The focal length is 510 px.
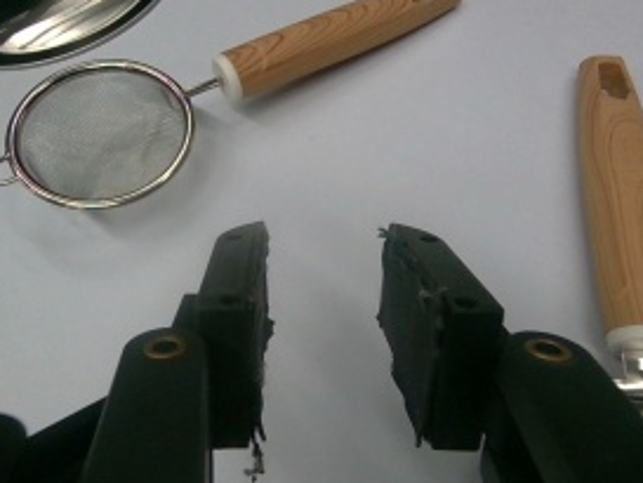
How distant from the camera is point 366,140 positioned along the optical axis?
8.26 inches

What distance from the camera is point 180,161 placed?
0.186 metres

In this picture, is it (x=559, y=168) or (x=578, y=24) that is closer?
(x=559, y=168)

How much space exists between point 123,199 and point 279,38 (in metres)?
0.091

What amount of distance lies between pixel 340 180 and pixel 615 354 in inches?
4.16

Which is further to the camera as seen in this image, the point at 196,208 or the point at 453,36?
the point at 453,36

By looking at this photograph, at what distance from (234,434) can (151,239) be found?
0.416 feet

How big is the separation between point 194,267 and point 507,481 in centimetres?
13.7

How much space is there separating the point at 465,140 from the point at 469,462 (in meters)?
0.119

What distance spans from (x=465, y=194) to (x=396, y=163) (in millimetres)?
28

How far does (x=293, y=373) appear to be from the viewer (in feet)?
0.528

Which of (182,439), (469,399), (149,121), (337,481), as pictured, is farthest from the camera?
(149,121)

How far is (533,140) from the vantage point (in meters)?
0.205

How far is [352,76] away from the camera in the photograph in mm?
230

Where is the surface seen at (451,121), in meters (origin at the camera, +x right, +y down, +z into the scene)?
(0.052, -0.049, 0.212)

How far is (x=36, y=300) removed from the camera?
0.180 meters

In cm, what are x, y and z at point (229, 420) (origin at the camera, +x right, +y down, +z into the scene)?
(-1.4, 2.8, 7.9)

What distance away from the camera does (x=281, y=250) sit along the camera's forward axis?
185 millimetres

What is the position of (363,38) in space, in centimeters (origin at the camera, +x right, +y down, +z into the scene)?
(1.8, -8.7, 22.3)

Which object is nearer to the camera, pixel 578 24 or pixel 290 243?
pixel 290 243

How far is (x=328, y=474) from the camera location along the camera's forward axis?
14.5 cm

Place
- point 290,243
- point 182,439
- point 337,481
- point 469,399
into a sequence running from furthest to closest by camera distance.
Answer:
point 290,243 → point 337,481 → point 469,399 → point 182,439

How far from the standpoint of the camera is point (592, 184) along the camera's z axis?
0.176 meters
